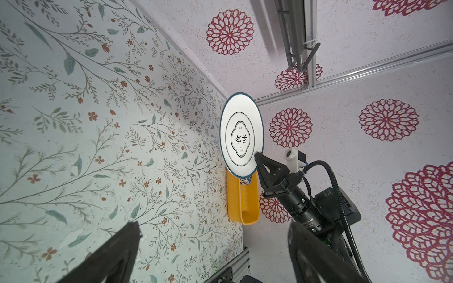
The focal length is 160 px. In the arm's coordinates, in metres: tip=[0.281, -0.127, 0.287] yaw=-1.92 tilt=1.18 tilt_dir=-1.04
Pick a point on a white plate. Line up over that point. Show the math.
White plate: pixel (241, 120)
Spot straight below the gripper: (53, 212)
Gap right in the image ≈ 0.227 m
Gap up in the image ≈ 0.177 m
Image right, in the arm's axes = (cos(yaw), sin(yaw)) = (cos(-1.92), sin(-1.92)) = (-0.342, -0.940)
Image up, in the arm's axes = (-sin(yaw), cos(yaw)) = (0.940, -0.342)
Move = gap right × image right + gap up × image up = 0.227 × (-0.342, -0.940) + 0.177 × (0.940, -0.342) = (0.089, -0.274) m
Target = tip + move = (0.281, -0.127) + (0.089, -0.274) = (0.370, -0.401) m
Distance to move = √(0.089² + (-0.274)²) = 0.288 m
Lined up before moving (within 0.02 m)? 0.288 ≥ 0.02, so no
